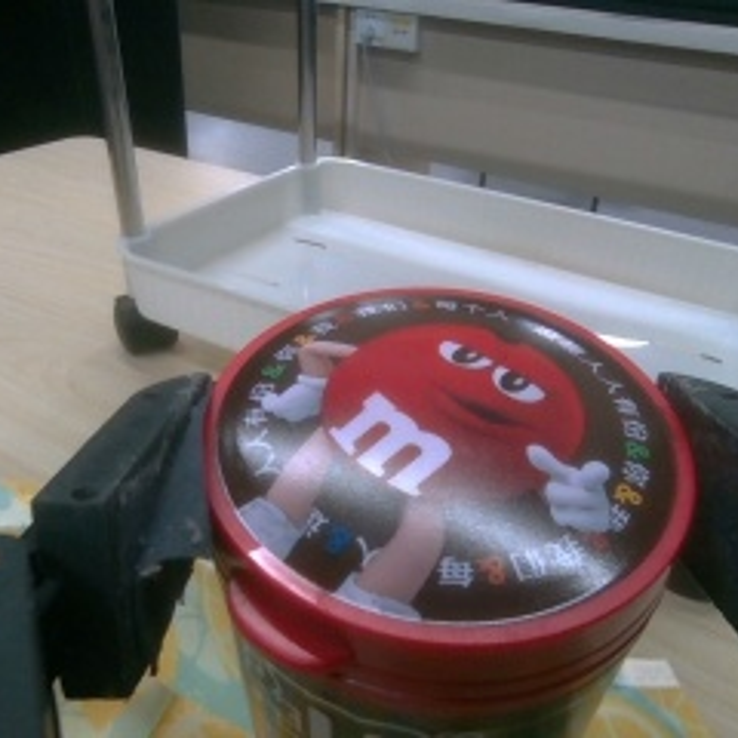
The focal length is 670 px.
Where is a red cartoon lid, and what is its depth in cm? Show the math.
Location: (450, 475)
Edges: (211, 482), (687, 456)
Apparent span = sqrt((687 - 211)**2 + (482 - 456)**2) = 477 px
Real span ~ 5.8 cm
Distance = focal length * real span / apparent span = 670 * 5.8 / 477 = 8.1 cm
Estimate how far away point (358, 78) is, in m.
1.816
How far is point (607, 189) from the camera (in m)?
1.577
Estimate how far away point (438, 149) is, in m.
1.789
